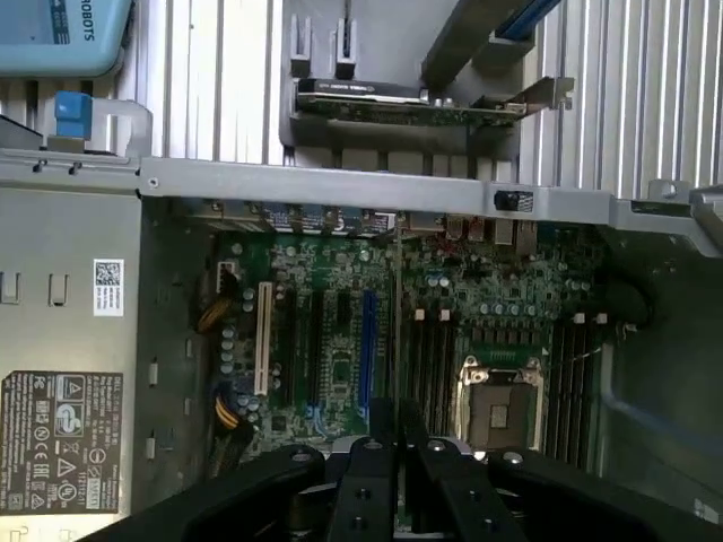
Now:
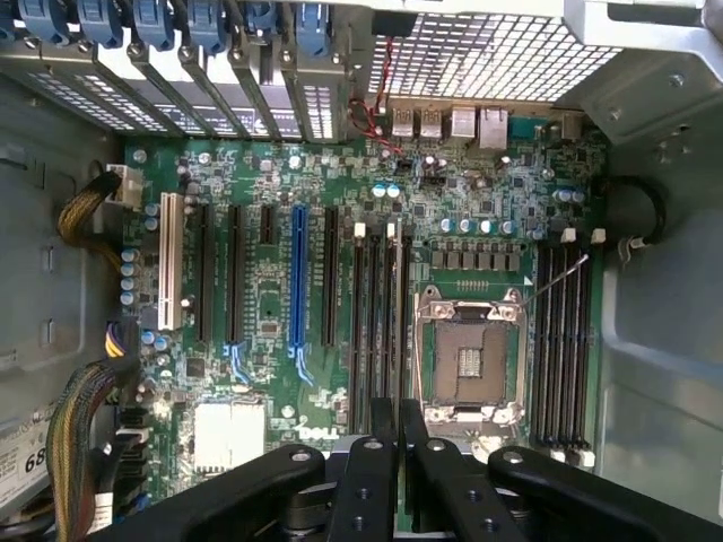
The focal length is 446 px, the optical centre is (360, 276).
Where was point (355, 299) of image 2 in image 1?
[411, 367]
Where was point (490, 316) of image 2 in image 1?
[516, 380]
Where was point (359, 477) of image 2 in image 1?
on the gripper
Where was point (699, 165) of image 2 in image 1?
[681, 284]
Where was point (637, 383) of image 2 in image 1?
[630, 436]
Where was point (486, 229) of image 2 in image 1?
[515, 312]
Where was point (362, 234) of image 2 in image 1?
[422, 318]
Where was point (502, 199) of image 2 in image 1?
[526, 286]
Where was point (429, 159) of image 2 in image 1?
[473, 257]
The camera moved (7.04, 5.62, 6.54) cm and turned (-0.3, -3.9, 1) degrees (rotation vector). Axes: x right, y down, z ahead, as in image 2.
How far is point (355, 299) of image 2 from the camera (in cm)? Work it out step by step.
Same point in image 1: (411, 367)
Lens distortion: small
With the camera's turn undone = (411, 367) rotated by (0.3, 3.9, -1) degrees = (444, 364)
Disparity in x = 444 − 355 = 89 px
Pixels from centre = 444 − 360 = 84 px
Depth = (focal length × move right − pixels from centre × move ahead) / disparity = (446 × 7.04 − 84 × 6.54) / 89 = (3139.84 − 549.36) / 89 = 2590.48 / 89 = 29.1 cm
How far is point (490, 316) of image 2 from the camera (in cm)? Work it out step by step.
Same point in image 1: (516, 380)
Lens distortion: small
With the camera's turn undone = (516, 380) rotated by (0.3, 3.9, -1) degrees = (553, 377)
Disparity in x = 553 − 490 = 63 px
Pixels from centre = 553 − 360 = 193 px
Depth = (focal length × move right − pixels from centre × move ahead) / disparity = (446 × 7.04 − 193 × 6.54) / 63 = (3139.84 − 1262.22) / 63 = 1877.62 / 63 = 29.8 cm
